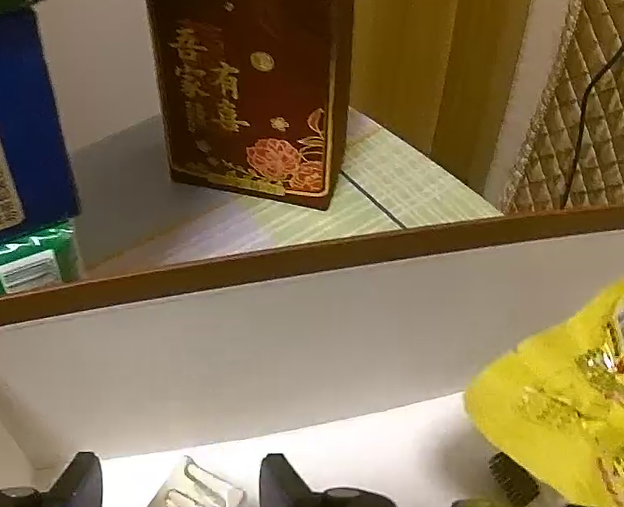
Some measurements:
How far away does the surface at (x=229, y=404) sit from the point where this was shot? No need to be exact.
As far as I can tell, the surface at (x=229, y=404) is 24 cm from the camera.
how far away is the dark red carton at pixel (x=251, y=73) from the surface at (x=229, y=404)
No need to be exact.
A straight line from the surface at (x=229, y=404) to the dark red carton at pixel (x=251, y=73) would be 17 cm long.
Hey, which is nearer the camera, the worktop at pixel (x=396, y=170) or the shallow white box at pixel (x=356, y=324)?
Of the worktop at pixel (x=396, y=170) and the shallow white box at pixel (x=356, y=324), the camera is closer to the shallow white box.
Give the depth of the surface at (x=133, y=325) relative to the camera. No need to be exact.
The estimated depth of the surface at (x=133, y=325) from the camera is 19 cm.
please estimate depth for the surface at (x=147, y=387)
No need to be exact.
Along the camera's viewing axis, the surface at (x=147, y=387) is 22 cm out.
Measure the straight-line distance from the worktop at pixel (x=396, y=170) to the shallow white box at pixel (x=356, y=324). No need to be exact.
The distance from the worktop at pixel (x=396, y=170) to the shallow white box at pixel (x=356, y=324) is 22 cm.
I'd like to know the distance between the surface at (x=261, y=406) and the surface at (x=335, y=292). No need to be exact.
Going straight from the surface at (x=261, y=406) to the surface at (x=335, y=292) covers 7 cm.
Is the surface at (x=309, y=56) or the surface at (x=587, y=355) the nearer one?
Of the surface at (x=309, y=56) and the surface at (x=587, y=355), nearest the camera position is the surface at (x=587, y=355).
